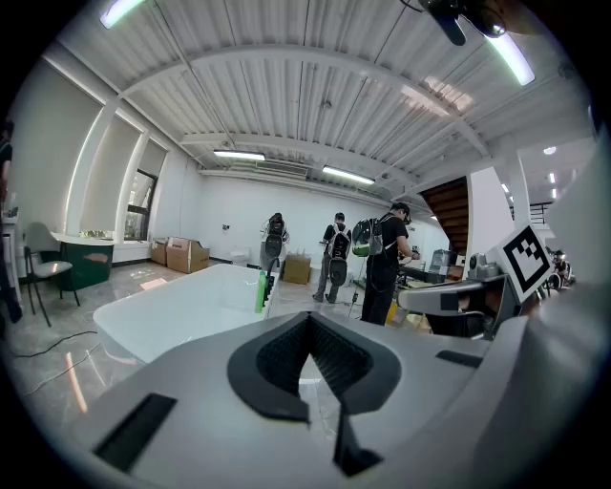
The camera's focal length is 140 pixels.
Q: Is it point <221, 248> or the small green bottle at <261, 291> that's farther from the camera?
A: point <221, 248>
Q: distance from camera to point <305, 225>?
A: 3.91 m
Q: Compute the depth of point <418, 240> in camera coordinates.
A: 3.92 m
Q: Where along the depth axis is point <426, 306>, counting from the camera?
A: 0.13 m
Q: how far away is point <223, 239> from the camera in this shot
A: 3.74 m
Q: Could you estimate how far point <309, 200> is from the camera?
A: 3.90 m
